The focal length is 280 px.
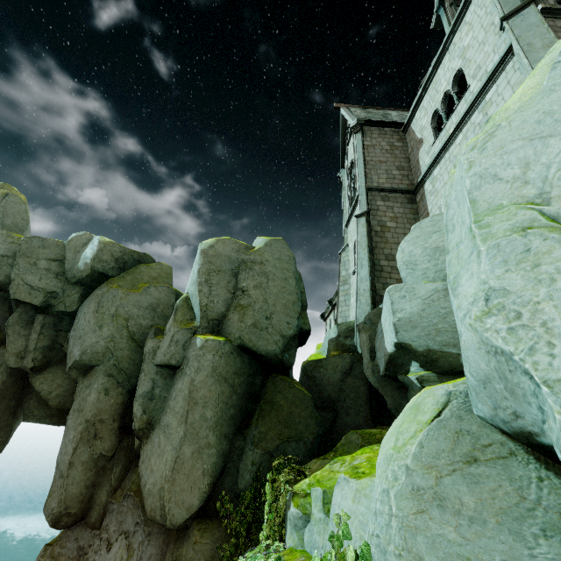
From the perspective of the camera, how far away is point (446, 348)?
6719mm

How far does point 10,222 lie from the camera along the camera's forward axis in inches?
528

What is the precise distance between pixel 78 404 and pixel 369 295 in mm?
12061

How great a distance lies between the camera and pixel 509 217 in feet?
7.14

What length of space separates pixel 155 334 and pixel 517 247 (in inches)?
410

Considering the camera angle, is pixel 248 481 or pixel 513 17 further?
pixel 513 17

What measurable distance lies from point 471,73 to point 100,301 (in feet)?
58.5

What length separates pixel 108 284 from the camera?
1050 cm

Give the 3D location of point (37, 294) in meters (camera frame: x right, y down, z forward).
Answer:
(-9.47, 0.53, 10.92)

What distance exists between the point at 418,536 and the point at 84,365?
10.3 metres

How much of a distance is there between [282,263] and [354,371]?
5266 mm

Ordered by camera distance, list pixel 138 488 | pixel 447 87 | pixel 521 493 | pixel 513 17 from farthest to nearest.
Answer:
pixel 447 87 > pixel 513 17 > pixel 138 488 > pixel 521 493

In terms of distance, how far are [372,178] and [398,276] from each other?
6.55 meters

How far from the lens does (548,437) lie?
172 centimetres

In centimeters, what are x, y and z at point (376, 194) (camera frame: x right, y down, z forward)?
(565, -508, 1650)

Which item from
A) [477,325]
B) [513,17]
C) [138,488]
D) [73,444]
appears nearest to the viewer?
[477,325]

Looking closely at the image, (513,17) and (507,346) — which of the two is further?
(513,17)

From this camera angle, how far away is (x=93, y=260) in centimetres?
1045

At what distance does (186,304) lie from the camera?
9.62 m

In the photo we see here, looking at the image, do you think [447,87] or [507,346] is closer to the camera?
[507,346]

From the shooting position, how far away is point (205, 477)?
738cm

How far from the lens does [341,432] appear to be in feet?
35.5

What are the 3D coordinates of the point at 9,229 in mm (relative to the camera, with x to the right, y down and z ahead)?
(-12838, -2427, 13273)
